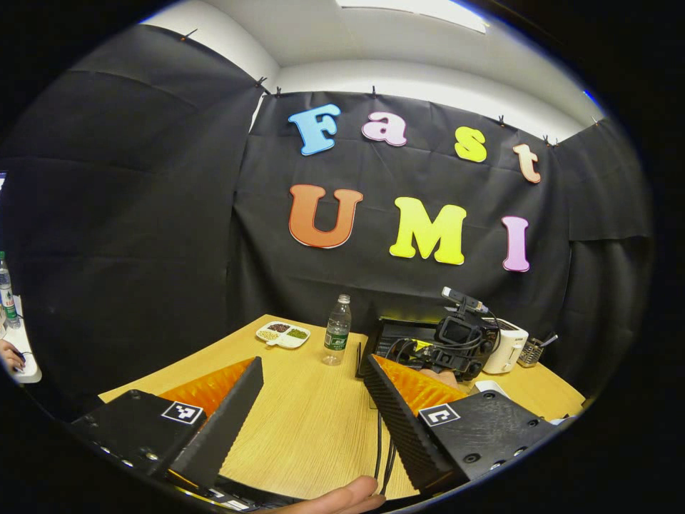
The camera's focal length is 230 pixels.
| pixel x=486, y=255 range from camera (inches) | 33.3 |
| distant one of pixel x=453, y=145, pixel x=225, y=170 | pixel x=453, y=145 |
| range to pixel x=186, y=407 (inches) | 2.2 |
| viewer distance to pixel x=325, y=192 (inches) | 35.3 |
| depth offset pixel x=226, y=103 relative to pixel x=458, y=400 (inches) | 22.7 |
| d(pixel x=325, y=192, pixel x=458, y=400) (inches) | 35.8 |
